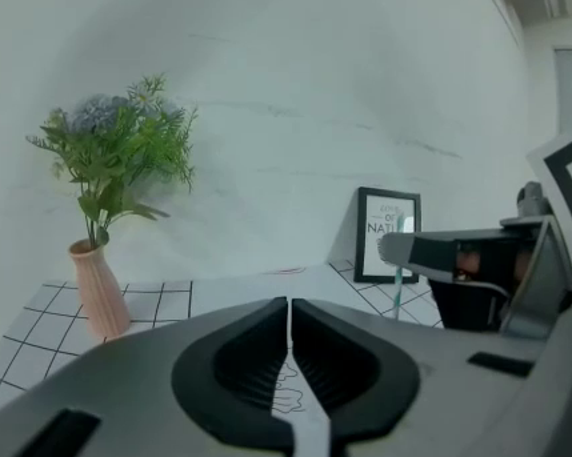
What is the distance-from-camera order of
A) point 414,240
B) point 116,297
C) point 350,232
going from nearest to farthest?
point 414,240, point 116,297, point 350,232

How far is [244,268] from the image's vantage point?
39.9cm

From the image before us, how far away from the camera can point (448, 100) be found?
0.456 m

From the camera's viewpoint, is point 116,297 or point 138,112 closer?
point 138,112

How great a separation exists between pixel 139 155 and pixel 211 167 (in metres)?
0.127

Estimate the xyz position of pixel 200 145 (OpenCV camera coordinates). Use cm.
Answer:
(-13.7, -12.9, 28.9)

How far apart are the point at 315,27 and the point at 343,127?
0.685ft

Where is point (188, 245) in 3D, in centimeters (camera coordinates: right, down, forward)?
(-17.3, 3.4, 34.2)

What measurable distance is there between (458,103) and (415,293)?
0.651 m

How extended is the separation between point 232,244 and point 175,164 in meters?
0.177

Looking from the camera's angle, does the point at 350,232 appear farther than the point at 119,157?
Yes

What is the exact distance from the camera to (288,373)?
0.238m

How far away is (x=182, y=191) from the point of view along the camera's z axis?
305mm

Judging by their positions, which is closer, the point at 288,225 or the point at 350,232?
the point at 288,225

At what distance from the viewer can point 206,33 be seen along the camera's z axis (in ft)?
0.718

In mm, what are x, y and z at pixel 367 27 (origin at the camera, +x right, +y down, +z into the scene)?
(181, -437, 293)

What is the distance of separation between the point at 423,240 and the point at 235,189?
290mm

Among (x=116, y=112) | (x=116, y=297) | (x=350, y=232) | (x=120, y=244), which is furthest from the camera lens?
(x=350, y=232)

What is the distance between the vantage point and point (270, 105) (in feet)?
0.994

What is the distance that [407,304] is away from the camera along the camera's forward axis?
360mm

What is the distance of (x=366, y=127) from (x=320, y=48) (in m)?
0.190

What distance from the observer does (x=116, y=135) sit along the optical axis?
0.543 feet

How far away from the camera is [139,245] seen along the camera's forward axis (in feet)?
1.014
